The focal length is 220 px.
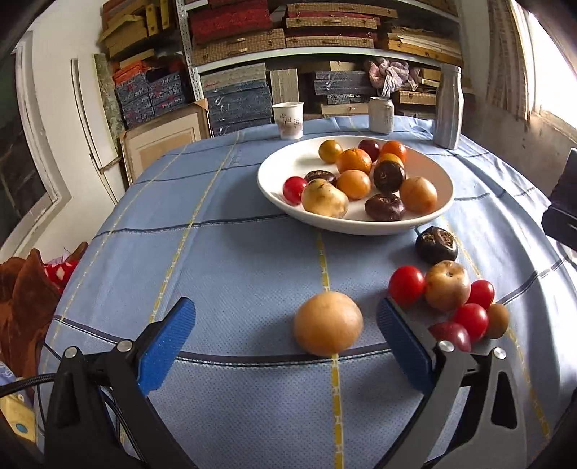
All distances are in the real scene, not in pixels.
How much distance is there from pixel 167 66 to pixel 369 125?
4.913 feet

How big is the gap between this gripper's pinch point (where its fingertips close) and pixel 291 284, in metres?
0.05

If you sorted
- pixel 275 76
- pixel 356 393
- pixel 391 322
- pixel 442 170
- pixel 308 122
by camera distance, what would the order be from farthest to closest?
pixel 275 76 > pixel 308 122 > pixel 442 170 > pixel 356 393 > pixel 391 322

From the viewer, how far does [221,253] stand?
0.735ft

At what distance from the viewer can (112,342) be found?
5.78 inches

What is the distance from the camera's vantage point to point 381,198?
0.21 meters

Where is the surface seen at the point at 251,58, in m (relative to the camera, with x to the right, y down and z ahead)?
(-0.192, -1.011, 0.939)

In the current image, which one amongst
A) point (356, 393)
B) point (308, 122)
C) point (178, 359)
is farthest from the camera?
point (308, 122)

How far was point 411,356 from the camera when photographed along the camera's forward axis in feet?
0.22

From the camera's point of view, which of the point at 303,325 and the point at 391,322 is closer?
the point at 391,322

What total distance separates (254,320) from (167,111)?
4.959 feet

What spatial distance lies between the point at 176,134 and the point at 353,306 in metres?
1.36

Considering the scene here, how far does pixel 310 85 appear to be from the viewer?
1.14 meters

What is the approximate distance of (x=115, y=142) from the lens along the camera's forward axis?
1065mm

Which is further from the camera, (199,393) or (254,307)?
(254,307)

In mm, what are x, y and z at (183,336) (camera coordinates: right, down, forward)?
(-51, 49, 94)

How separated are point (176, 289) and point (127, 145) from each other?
4.692 ft

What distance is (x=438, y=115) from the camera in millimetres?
365

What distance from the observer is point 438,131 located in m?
0.39

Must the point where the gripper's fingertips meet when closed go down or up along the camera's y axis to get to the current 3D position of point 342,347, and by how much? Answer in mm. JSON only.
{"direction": "down", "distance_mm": 32}

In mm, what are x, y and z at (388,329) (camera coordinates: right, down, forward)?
(50, 44, 93)

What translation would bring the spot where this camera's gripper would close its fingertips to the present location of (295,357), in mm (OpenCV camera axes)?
(7, 47, 6)

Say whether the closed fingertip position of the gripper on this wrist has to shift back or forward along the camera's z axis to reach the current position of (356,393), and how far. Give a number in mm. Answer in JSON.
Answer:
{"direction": "back", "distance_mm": 20}

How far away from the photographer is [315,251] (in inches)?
8.24

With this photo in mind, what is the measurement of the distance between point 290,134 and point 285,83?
3.014 ft

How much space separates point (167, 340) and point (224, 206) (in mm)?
231

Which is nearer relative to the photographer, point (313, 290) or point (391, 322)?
point (391, 322)
